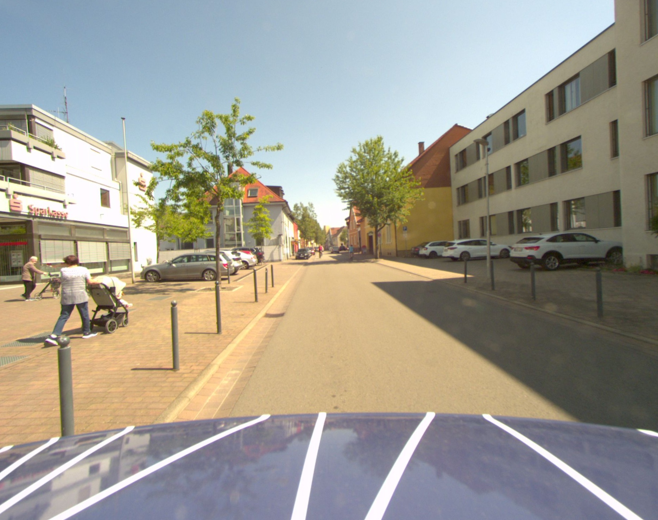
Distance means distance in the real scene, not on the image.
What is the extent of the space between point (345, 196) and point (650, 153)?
20.4 m

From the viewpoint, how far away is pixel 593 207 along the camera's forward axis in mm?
16624

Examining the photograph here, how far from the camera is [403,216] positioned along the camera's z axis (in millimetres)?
32979

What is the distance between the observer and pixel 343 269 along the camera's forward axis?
2080 cm

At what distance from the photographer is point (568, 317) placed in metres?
6.66

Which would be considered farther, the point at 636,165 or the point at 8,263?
the point at 8,263

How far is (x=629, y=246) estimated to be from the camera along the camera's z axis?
39.9 feet

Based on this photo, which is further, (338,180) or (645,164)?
(338,180)

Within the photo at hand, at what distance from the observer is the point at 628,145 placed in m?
11.9

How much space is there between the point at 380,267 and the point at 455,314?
1465cm

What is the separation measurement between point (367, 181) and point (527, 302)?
21002 mm

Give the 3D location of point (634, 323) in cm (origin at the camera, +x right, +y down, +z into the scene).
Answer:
(556, 114, 597)

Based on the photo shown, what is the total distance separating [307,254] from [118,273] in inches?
868

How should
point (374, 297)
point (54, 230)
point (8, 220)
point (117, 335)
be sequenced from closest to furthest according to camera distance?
1. point (117, 335)
2. point (374, 297)
3. point (8, 220)
4. point (54, 230)

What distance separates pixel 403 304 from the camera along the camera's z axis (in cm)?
877

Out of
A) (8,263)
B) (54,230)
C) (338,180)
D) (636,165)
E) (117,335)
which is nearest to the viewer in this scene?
(117,335)

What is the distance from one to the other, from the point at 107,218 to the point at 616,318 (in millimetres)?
26512

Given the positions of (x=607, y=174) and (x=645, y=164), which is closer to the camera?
(x=645, y=164)

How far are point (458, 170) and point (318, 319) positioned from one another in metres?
29.2

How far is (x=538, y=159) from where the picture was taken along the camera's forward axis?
20286 mm

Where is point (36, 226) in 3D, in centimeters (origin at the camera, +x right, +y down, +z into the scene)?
(-1495, -171, 1597)

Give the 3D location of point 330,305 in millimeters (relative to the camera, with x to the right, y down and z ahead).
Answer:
(13, 1304, 9249)

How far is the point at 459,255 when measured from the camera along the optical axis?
2158 centimetres
